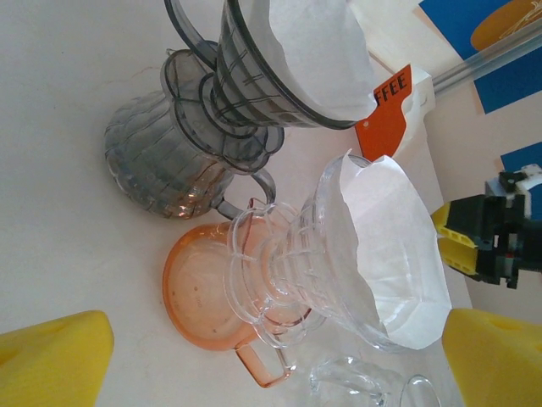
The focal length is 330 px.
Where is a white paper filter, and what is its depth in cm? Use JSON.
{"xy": [400, 264], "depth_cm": 20.5}
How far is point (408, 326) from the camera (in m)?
0.17
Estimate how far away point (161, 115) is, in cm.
22.2
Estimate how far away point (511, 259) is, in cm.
34.9
